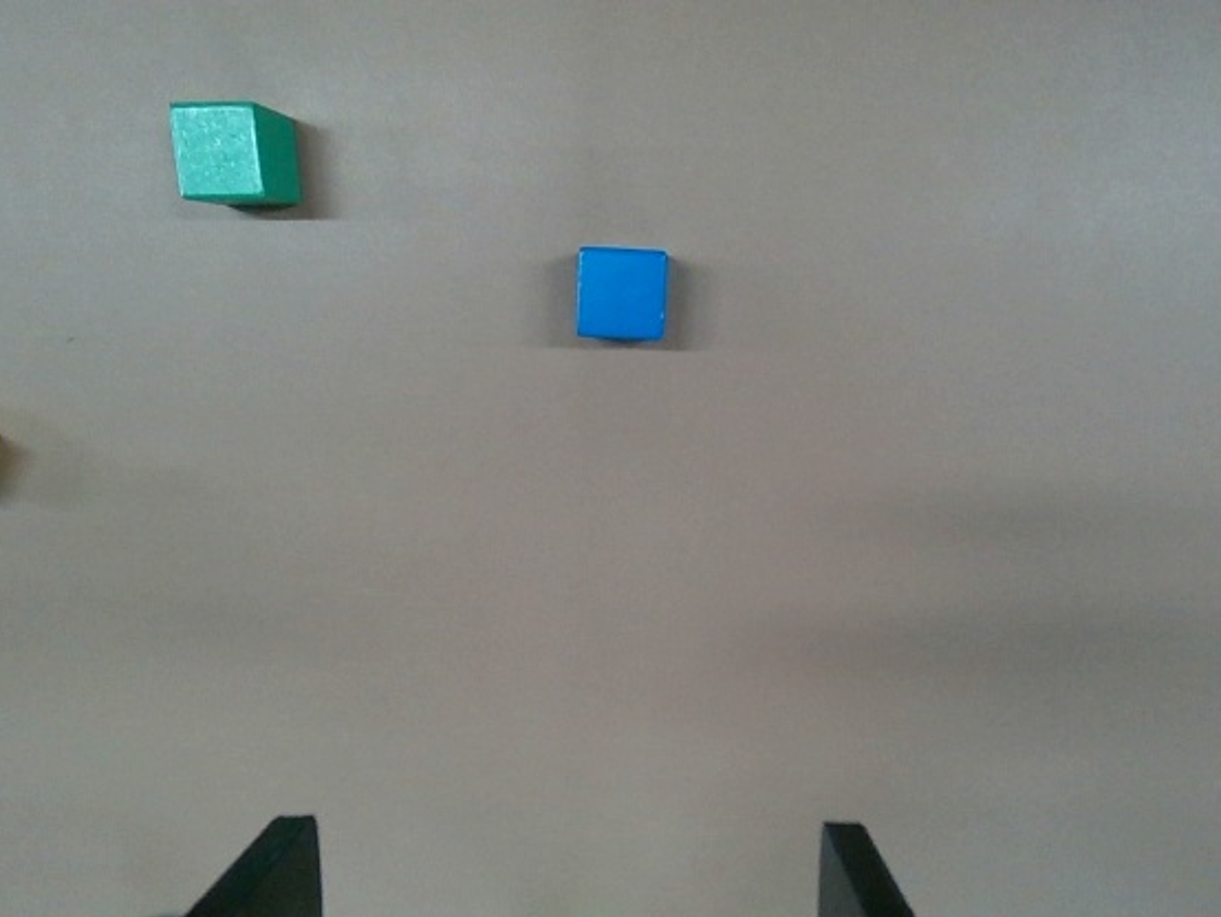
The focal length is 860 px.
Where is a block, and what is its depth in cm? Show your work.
Pixel: (236, 148)
Opposite edges: (235, 102), (235, 203)
Size in the image = 203 - 102 = 101 px
Physical size: about 5.3 cm
Depth = focal length * physical size / size in the image = 860 * 5.3 / 101 = 45.1 cm
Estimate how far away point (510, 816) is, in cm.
63.2
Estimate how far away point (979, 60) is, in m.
0.48
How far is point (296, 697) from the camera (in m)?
0.61
